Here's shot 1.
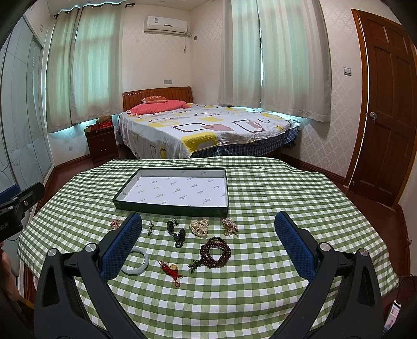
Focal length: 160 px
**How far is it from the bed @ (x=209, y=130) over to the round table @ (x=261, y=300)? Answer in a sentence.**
A straight line from the bed @ (x=209, y=130) to the round table @ (x=261, y=300) would be 886 mm long.

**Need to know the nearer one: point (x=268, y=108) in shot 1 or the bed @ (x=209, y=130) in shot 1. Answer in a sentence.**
Between point (x=268, y=108) in shot 1 and the bed @ (x=209, y=130) in shot 1, the one that comes first in depth is the bed @ (x=209, y=130) in shot 1.

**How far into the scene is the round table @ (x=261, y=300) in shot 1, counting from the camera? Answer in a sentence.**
The camera sees the round table @ (x=261, y=300) in shot 1 at a depth of 194 mm.

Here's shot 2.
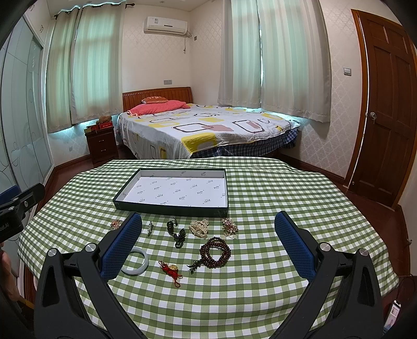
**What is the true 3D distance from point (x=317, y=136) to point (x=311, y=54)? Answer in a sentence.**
The vector from point (x=317, y=136) to point (x=311, y=54) has a length of 909 mm.

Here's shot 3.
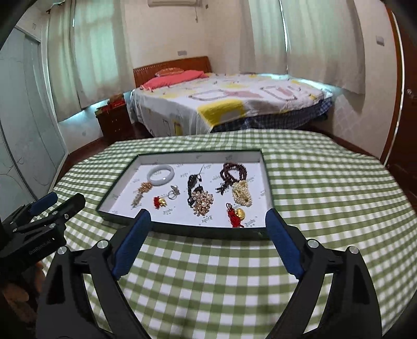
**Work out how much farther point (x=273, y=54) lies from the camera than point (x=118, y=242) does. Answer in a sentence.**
Compared with point (x=118, y=242), point (x=273, y=54) is farther from the lens by 1298 mm.

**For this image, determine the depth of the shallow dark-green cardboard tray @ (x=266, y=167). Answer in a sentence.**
The camera sees the shallow dark-green cardboard tray @ (x=266, y=167) at a depth of 303 mm.

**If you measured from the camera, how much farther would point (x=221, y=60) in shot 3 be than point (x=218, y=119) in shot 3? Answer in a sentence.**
The range offset of point (x=221, y=60) in shot 3 beyond point (x=218, y=119) in shot 3 is 1630 mm.

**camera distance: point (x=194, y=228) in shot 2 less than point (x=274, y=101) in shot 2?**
yep

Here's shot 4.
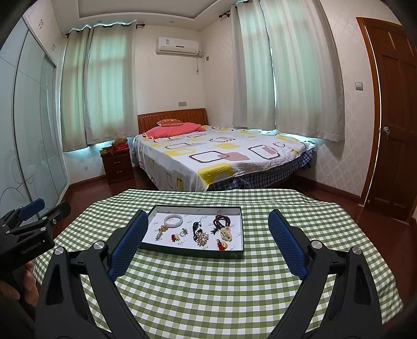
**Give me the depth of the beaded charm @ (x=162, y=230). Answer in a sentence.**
From where the picture was taken, the beaded charm @ (x=162, y=230) is about 496 mm away.

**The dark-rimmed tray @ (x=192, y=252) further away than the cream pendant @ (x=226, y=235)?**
nope

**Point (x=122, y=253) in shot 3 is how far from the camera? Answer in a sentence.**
The distance between the camera and point (x=122, y=253) in shot 3 comes out to 69 mm.

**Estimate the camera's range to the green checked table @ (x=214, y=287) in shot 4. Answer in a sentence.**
The green checked table @ (x=214, y=287) in shot 4 lies at roughly 298 mm from the camera.

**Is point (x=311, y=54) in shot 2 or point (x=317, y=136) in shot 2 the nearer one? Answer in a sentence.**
Of the two, point (x=311, y=54) in shot 2 and point (x=317, y=136) in shot 2, the one nearest the camera is point (x=311, y=54) in shot 2.

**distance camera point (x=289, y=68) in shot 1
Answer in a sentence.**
The picture puts point (x=289, y=68) in shot 1 at a depth of 1347 mm.

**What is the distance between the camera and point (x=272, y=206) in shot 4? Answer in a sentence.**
The camera sees point (x=272, y=206) in shot 4 at a depth of 581 mm.

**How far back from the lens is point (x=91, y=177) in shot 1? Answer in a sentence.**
The camera is separated from point (x=91, y=177) in shot 1 by 588 mm.

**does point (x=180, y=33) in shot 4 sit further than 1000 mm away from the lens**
yep

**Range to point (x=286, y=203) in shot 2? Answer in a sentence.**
The camera sees point (x=286, y=203) in shot 2 at a depth of 434 mm.

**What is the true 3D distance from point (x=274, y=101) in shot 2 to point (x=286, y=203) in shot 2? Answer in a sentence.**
Between point (x=274, y=101) in shot 2 and point (x=286, y=203) in shot 2, the distance is 1615 mm.

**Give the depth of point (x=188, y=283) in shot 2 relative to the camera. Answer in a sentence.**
Measured from the camera, point (x=188, y=283) in shot 2 is 235 mm away.

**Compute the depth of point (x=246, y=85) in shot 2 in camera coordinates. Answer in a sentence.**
From where the picture was taken, point (x=246, y=85) in shot 2 is about 1886 mm away.

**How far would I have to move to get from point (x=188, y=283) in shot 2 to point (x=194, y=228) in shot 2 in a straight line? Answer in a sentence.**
The 3D distance between point (x=188, y=283) in shot 2 and point (x=194, y=228) in shot 2 comes to 136 mm.

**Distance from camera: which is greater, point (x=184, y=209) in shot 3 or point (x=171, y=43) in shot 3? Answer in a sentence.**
Of point (x=184, y=209) in shot 3 and point (x=171, y=43) in shot 3, the more remote from the camera is point (x=171, y=43) in shot 3.

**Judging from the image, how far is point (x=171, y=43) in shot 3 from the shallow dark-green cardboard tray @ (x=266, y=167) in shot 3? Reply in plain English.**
Straight-line distance, point (x=171, y=43) in shot 3 to the shallow dark-green cardboard tray @ (x=266, y=167) in shot 3: 2815 mm.

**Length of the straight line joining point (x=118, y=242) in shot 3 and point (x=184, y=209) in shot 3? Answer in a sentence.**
As the crow flies, point (x=118, y=242) in shot 3 to point (x=184, y=209) in shot 3 is 216 mm.

